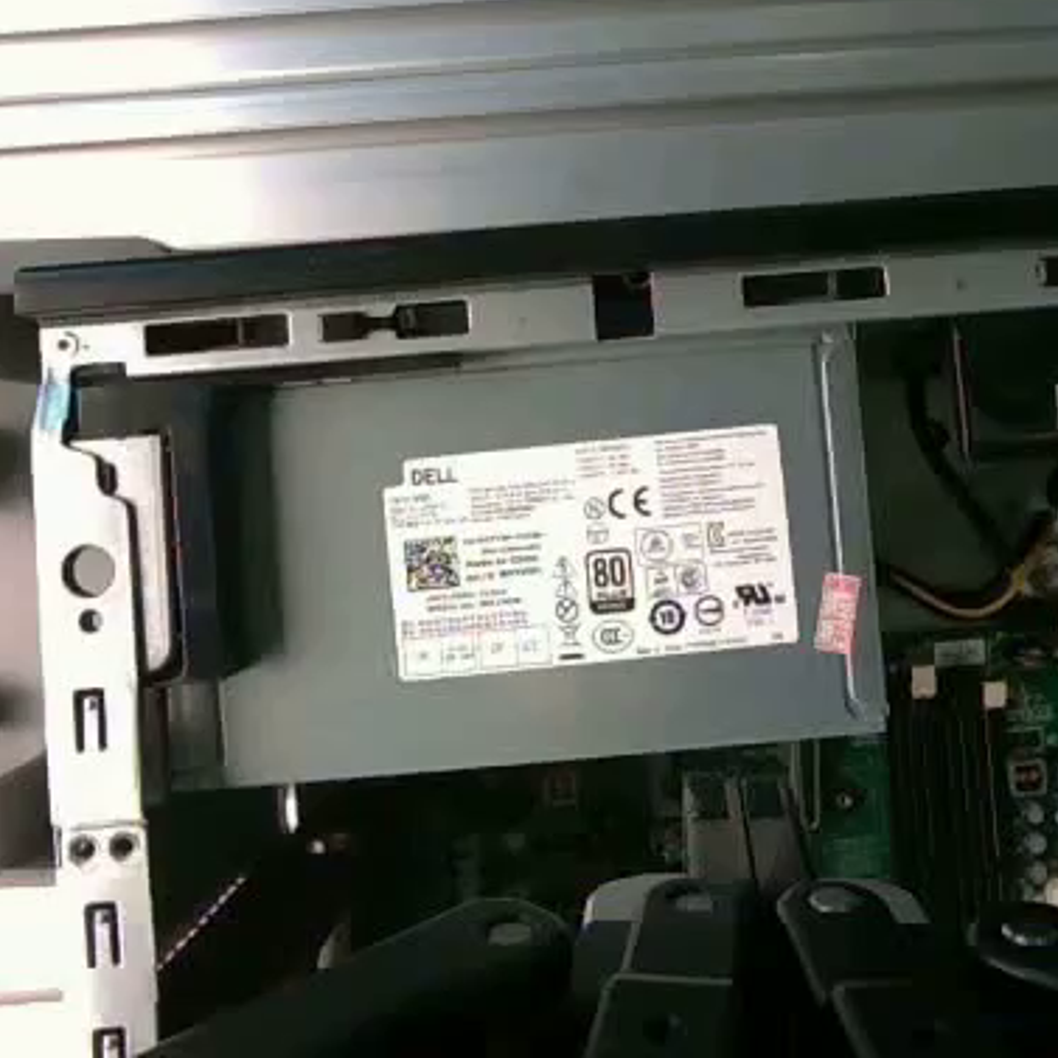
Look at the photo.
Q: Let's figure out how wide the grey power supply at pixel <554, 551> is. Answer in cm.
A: About 7.8 centimetres.
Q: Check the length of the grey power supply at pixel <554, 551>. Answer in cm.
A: My estimate is 12.0 centimetres.
